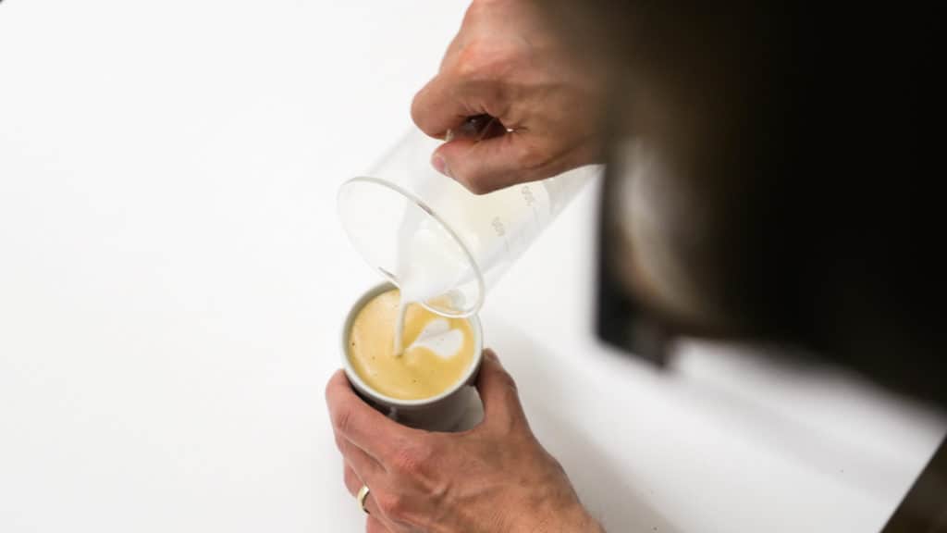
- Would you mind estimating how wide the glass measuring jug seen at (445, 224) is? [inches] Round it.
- 3 in
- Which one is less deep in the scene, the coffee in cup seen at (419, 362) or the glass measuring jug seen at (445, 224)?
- the glass measuring jug
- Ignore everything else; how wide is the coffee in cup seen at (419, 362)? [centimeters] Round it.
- 9 cm
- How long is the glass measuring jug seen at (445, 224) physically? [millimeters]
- 132 mm
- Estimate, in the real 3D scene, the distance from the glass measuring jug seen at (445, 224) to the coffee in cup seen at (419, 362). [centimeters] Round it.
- 13 cm
